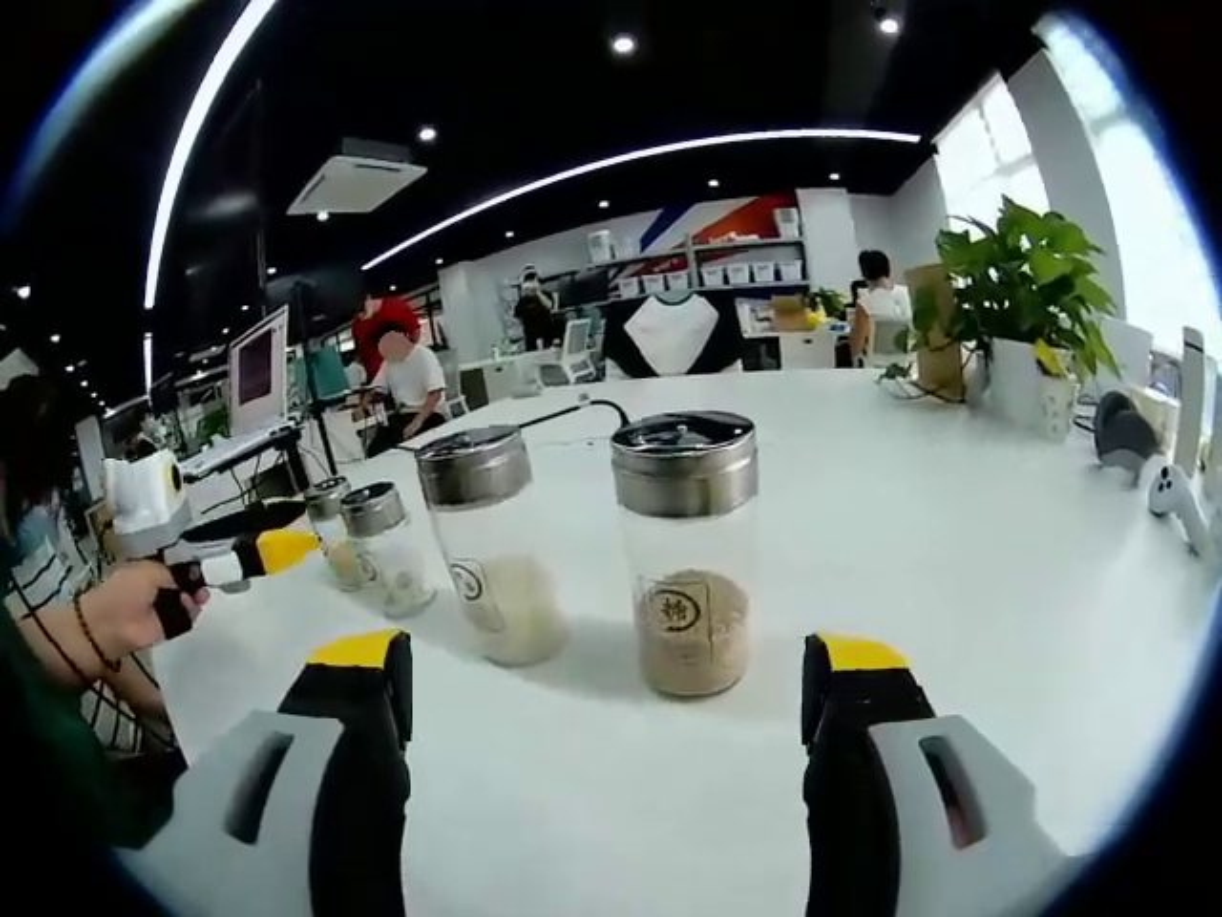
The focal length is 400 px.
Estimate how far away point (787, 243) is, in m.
4.02
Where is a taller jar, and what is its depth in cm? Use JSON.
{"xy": [686, 551], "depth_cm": 13.2}
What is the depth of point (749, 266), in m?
4.20
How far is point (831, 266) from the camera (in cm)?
385.1
